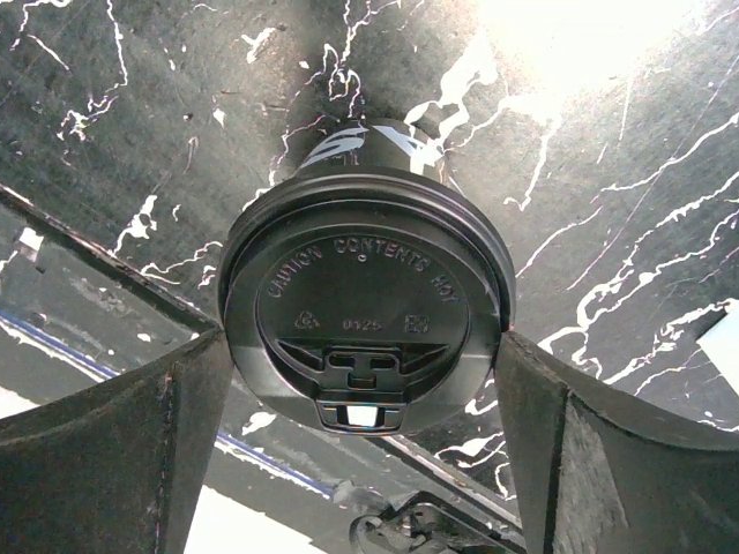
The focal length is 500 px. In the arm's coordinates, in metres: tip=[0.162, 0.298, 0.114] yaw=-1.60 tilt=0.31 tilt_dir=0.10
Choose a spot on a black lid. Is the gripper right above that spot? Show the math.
Black lid: at (366, 276)
Where the gripper would land: (360, 341)
Error right in the picture ≈ 0.003 m
Error up in the picture ≈ 0.027 m
Picture right, in the arm's axes = (cos(yaw), sin(yaw)) = (cos(-1.60), sin(-1.60)) = (-0.029, -1.000)
Picture up, in the arm's axes = (-sin(yaw), cos(yaw)) = (1.000, -0.029)
Move = error right · picture right + error up · picture up = 0.003 · (-0.029, -1.000) + 0.027 · (1.000, -0.029) = (0.027, -0.004) m
Target = tip + move = (0.162, 0.298) + (0.027, -0.004) = (0.189, 0.294) m
Length of the move = √(0.027² + (-0.004)²) = 0.027 m
Lined up (within 0.02 m)? 0.027 ≥ 0.02, so no
